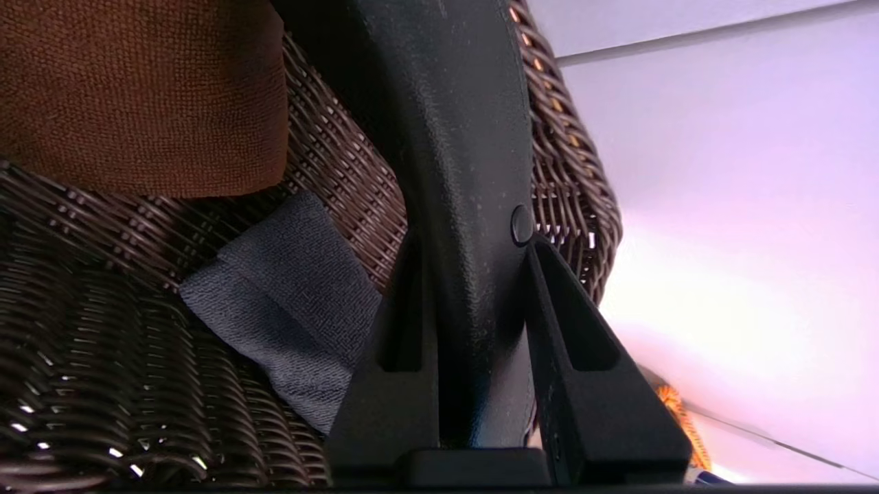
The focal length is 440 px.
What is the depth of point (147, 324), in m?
0.16
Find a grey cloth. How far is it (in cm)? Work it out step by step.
Position in the image: (285, 297)
Endpoints: (253, 359), (354, 255)
Span in pixels = √((354 - 253)² + (359 - 255)²) = 145 px
Real span ≈ 5.6 cm
Distance = focal length × real span / span in pixels = 440 × 5.6 / 145 = 17.0 cm
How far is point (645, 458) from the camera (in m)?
0.07
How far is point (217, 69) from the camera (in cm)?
11.8
